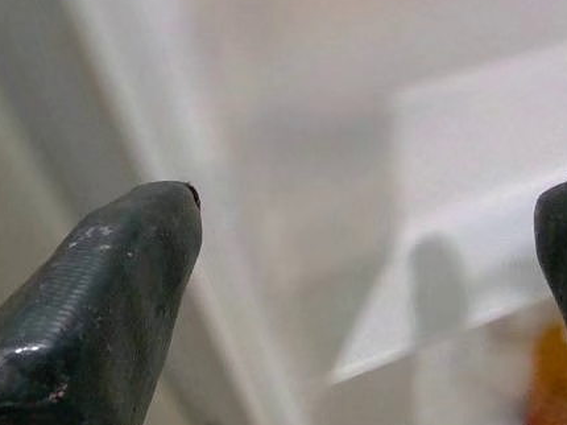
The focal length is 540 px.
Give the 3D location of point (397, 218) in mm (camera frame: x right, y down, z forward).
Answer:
(61, 3, 283)

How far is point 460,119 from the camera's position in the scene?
25.4 cm

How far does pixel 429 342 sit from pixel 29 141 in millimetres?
199

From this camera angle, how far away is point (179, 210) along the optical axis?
3.68 inches

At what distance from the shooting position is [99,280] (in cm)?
7.0

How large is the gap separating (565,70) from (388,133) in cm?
9.5

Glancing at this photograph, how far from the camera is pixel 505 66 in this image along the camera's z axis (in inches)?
9.46

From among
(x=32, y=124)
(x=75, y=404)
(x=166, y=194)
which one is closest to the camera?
(x=75, y=404)

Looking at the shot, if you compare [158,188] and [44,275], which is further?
[158,188]

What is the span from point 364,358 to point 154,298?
19.9 cm

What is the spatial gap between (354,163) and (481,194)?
8.4cm

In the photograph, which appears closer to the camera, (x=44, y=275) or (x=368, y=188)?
(x=44, y=275)

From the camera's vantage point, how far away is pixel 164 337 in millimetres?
90

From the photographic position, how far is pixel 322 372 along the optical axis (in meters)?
0.261

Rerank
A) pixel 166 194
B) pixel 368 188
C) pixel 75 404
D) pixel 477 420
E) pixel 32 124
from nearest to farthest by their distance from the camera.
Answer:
pixel 75 404, pixel 166 194, pixel 32 124, pixel 368 188, pixel 477 420

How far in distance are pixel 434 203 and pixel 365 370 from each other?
0.093 m

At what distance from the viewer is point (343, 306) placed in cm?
28.1

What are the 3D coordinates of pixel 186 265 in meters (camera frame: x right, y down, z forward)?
(-0.017, 0.009, 0.100)

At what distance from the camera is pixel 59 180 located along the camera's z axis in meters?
0.232

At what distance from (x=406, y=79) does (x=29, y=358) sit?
0.666 ft

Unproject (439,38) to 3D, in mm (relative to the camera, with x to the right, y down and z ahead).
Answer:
(66, -74, 220)

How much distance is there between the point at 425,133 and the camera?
255mm

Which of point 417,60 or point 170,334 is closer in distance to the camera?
point 170,334
